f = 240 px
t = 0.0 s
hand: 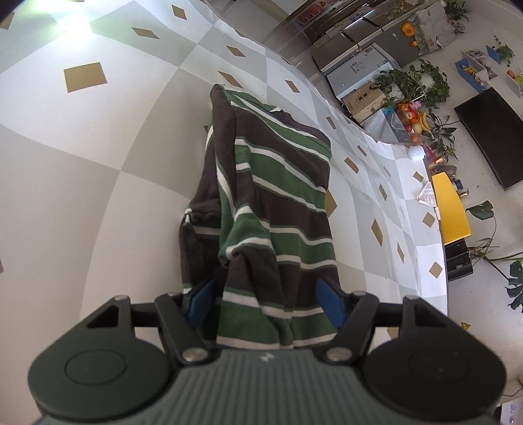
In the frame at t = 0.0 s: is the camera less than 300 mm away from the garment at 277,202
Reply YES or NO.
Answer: YES
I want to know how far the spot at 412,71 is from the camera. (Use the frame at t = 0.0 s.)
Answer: 1656 mm
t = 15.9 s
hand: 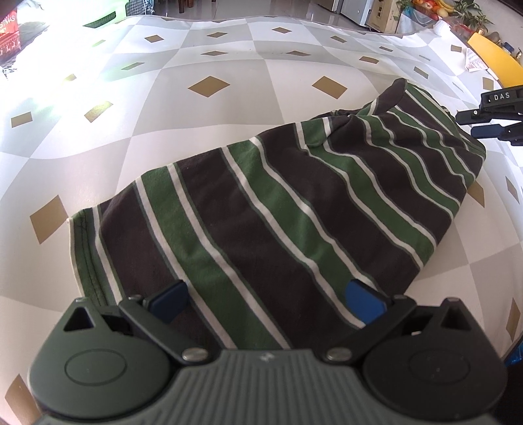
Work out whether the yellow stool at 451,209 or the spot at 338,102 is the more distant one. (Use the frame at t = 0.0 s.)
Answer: the spot at 338,102
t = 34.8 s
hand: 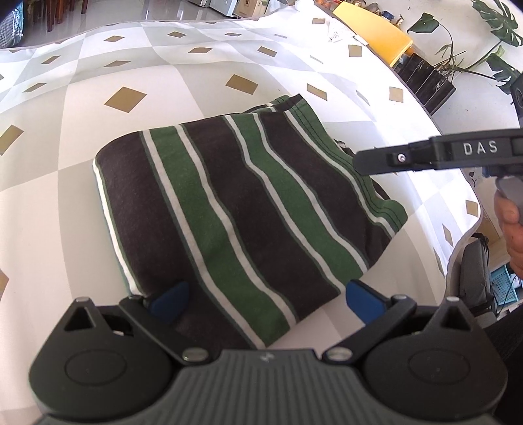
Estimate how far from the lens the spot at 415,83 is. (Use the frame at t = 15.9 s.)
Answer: 375 mm
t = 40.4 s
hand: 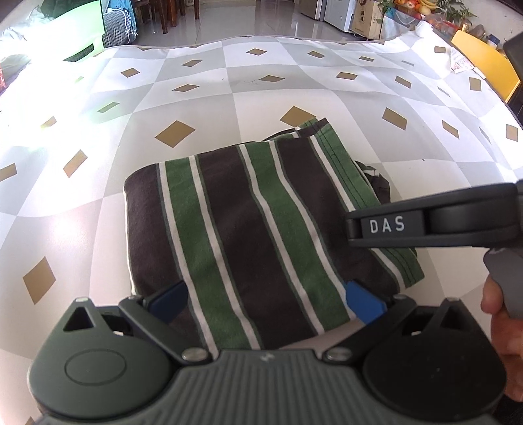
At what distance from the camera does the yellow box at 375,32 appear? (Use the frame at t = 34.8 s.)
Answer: 530 mm
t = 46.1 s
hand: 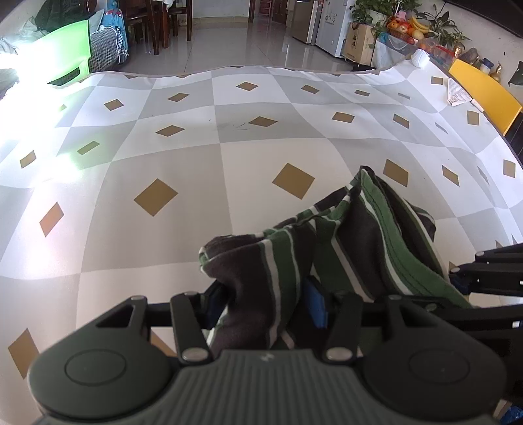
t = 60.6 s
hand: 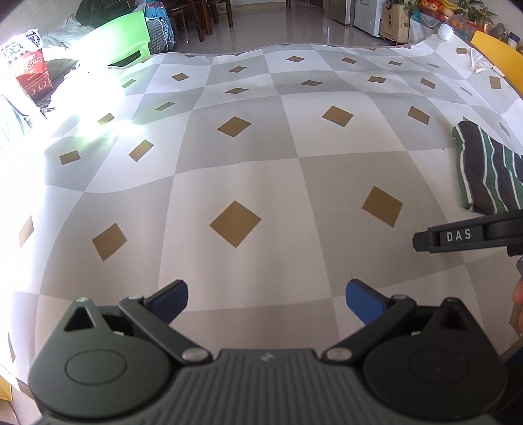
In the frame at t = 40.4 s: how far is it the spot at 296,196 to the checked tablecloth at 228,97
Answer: 232 mm
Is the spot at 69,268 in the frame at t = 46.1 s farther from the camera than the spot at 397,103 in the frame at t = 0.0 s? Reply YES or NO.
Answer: NO
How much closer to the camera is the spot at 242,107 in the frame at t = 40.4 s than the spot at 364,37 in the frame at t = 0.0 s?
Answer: 1541 mm
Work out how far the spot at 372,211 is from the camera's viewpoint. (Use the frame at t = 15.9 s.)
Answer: 192 mm
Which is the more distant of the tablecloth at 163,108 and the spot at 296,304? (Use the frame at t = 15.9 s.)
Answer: the tablecloth at 163,108
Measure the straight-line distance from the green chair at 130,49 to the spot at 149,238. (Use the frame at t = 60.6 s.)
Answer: 837 mm
